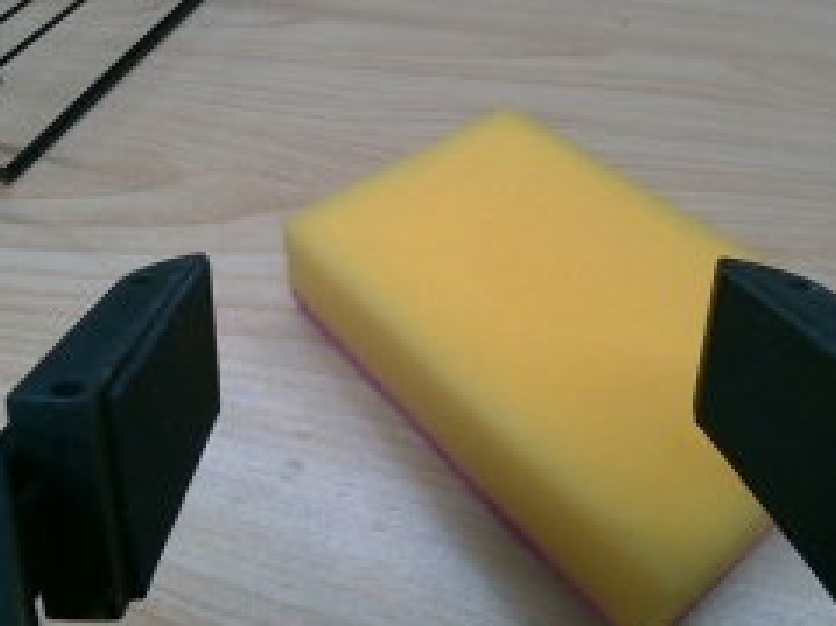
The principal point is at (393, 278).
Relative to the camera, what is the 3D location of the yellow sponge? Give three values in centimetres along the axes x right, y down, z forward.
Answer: 2.2, -0.1, 15.5
